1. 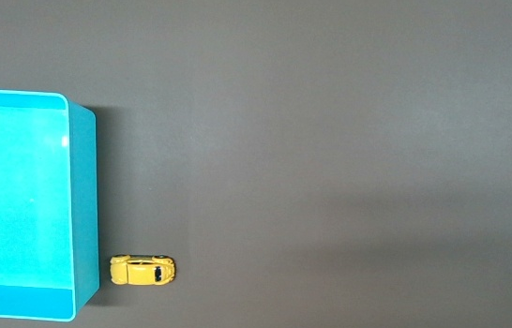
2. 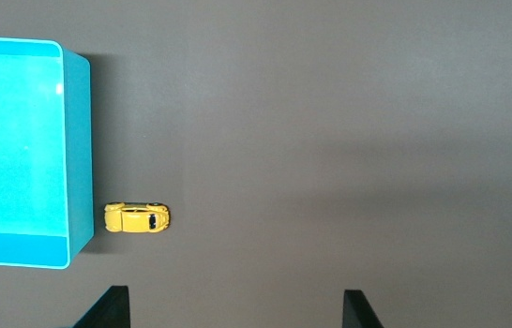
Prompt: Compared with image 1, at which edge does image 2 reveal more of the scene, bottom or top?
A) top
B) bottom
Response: B

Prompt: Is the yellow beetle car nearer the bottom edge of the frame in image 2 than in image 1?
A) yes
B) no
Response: B

